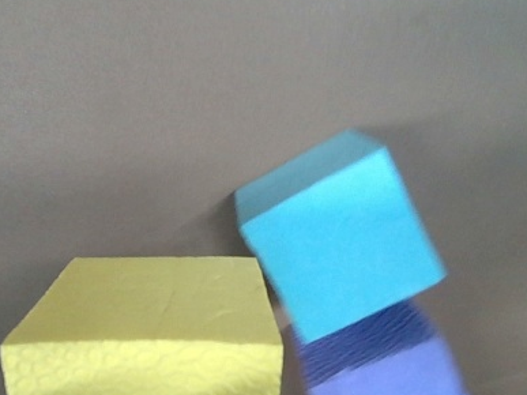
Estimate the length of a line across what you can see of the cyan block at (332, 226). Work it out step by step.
True size ~ 7.6 cm
Edges: (296, 158), (377, 311)
Size in pixels = sqrt((377 - 296)**2 + (311 - 158)**2) = 173 px
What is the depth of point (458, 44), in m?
0.234
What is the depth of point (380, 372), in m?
0.216
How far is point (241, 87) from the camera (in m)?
0.246
